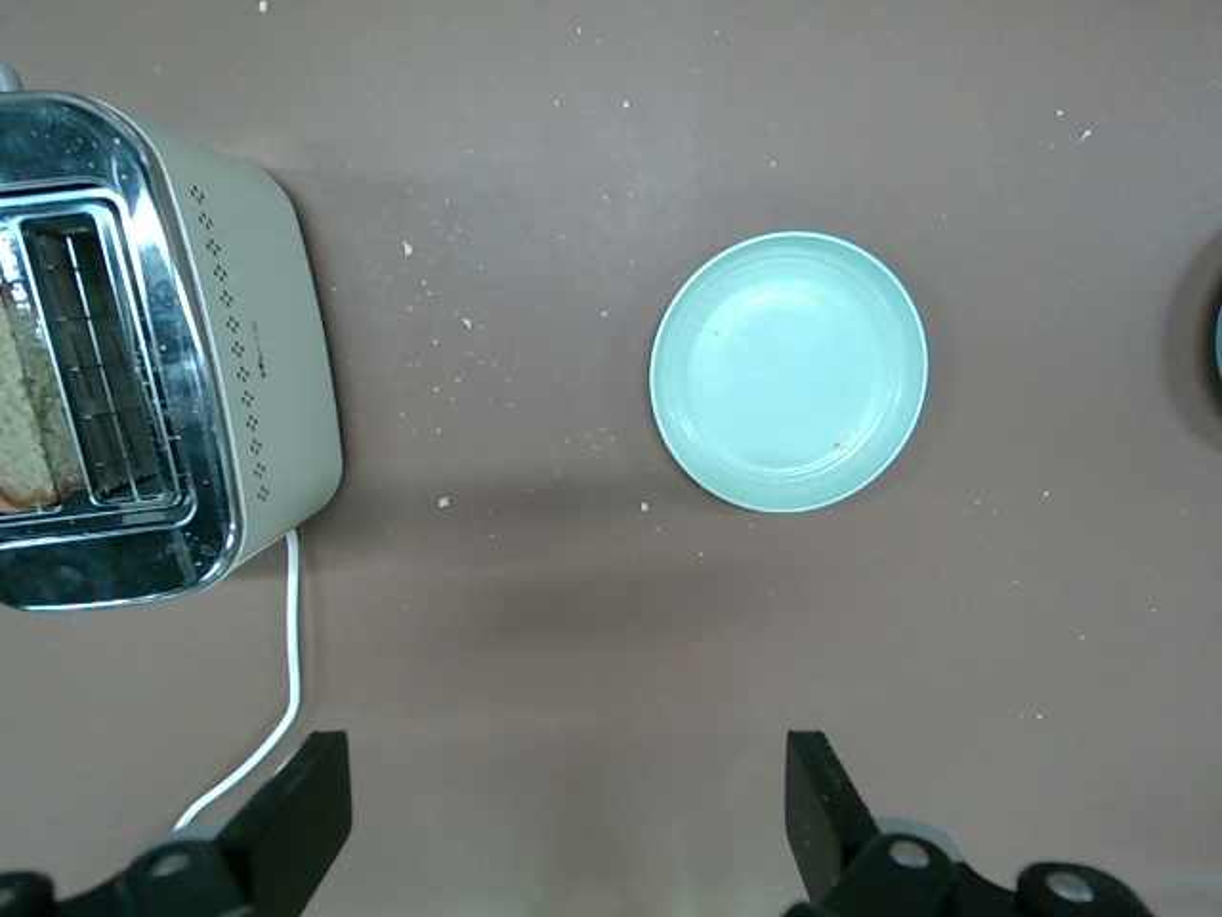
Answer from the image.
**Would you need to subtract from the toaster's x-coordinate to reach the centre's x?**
no

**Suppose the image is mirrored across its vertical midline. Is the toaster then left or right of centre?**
right

